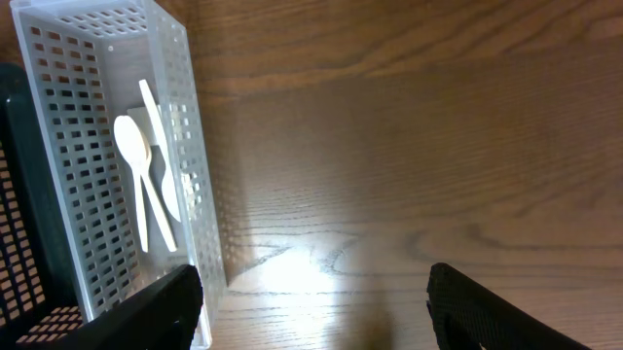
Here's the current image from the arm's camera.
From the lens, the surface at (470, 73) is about 33.1 cm away.
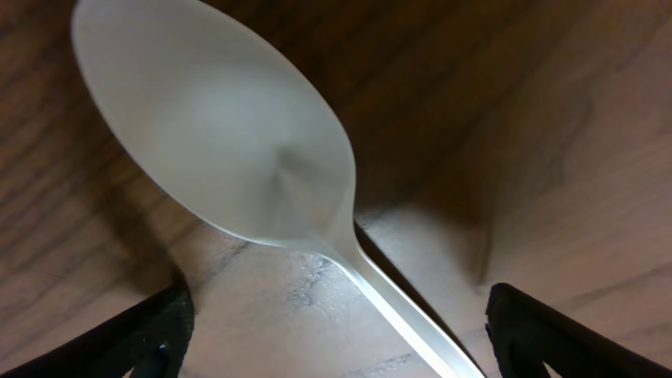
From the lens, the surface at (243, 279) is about 9.3 cm away.
